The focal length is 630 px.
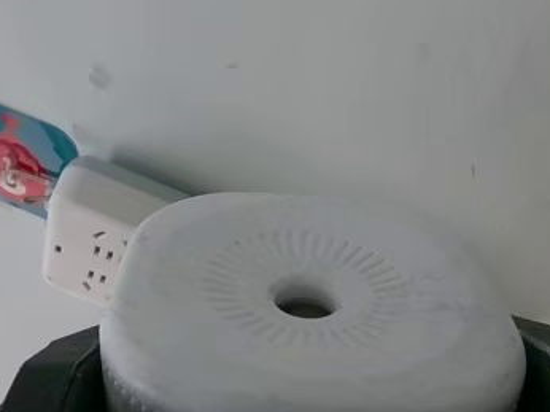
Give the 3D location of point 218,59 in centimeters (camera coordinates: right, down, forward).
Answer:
(-2.1, -5.3, 23.6)

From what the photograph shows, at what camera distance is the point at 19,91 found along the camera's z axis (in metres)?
0.272

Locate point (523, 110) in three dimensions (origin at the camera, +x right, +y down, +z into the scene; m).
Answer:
(0.084, -0.032, 0.220)

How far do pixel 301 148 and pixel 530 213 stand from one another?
94mm

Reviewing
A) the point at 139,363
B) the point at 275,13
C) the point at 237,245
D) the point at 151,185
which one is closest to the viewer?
the point at 139,363

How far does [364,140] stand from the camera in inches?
9.70

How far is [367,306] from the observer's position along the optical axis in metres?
0.084

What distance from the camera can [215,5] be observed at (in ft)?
0.719

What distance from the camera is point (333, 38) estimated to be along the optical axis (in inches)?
8.59

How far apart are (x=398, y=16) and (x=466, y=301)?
0.466 ft

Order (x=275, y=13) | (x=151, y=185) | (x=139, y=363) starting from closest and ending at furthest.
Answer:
(x=139, y=363), (x=275, y=13), (x=151, y=185)

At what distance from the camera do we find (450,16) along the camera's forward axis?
0.202 metres

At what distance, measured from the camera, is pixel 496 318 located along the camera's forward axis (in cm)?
8.2

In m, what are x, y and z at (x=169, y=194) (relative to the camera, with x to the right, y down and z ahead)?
(-0.045, -0.004, 0.268)

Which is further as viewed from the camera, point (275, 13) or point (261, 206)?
point (275, 13)

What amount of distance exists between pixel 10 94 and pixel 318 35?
14.3cm

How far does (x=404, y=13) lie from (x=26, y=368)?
168mm

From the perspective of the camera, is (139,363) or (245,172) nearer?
(139,363)

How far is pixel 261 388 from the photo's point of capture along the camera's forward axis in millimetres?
68

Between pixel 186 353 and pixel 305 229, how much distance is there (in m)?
0.035

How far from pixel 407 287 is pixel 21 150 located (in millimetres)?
255

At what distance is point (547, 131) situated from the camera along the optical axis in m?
0.223

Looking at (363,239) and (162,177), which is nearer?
(363,239)
